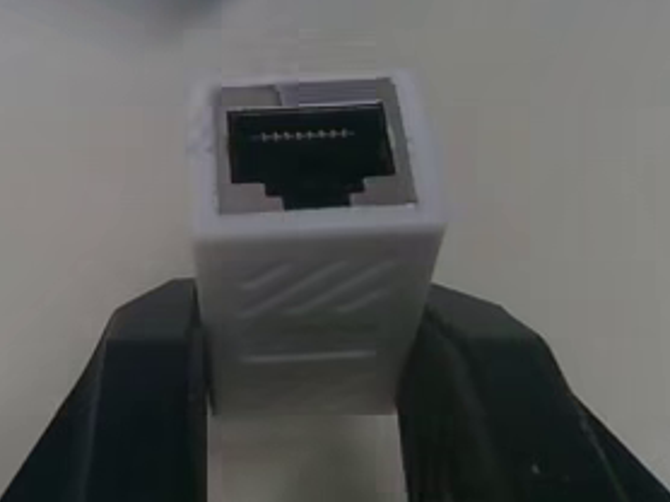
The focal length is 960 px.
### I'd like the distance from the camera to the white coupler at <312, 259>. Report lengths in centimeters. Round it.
Looks like 8 centimeters.

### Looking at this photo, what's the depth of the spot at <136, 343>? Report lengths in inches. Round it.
I'd say 3 inches.

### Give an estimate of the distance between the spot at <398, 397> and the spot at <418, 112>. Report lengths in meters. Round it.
0.03 meters

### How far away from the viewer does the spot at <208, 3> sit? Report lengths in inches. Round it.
Approximately 6 inches.

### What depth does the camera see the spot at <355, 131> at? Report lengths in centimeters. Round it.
It's about 8 centimeters away.

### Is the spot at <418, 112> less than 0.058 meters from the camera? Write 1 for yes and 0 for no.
0

